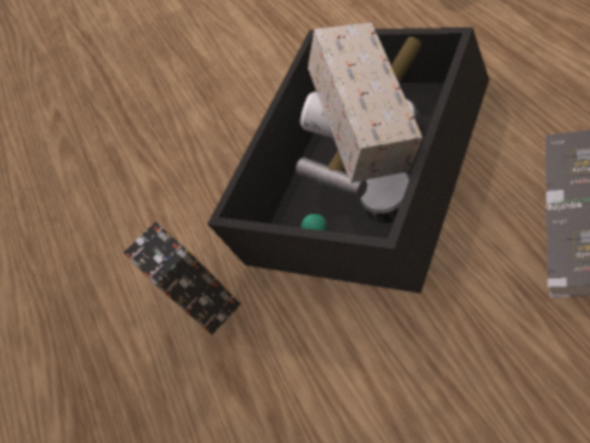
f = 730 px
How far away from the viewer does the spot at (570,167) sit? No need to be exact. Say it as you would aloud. Ninety-eight centimetres
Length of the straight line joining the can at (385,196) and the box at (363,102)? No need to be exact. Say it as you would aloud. Sixteen centimetres
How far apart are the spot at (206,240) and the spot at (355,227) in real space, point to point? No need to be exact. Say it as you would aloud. Twenty-six centimetres
